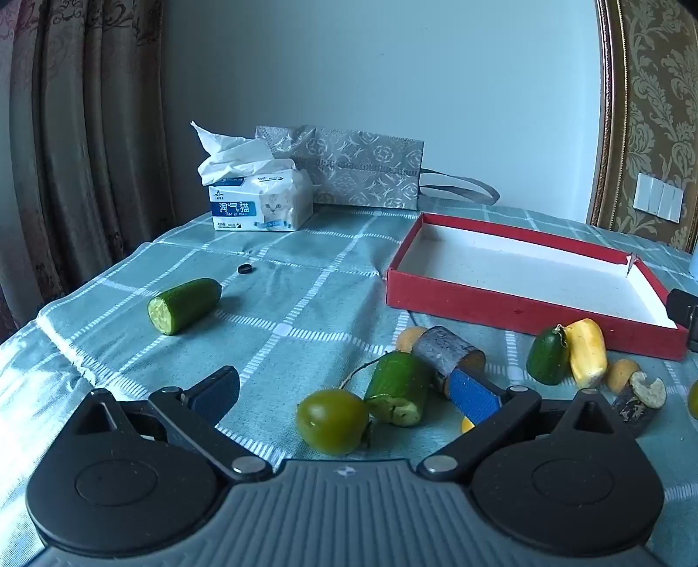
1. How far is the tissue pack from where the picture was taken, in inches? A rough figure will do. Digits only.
16
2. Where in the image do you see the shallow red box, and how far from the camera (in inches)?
[523, 309], 9 in
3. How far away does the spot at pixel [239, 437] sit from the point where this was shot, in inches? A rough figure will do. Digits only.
6
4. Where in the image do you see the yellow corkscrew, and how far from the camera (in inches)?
Not in this picture.
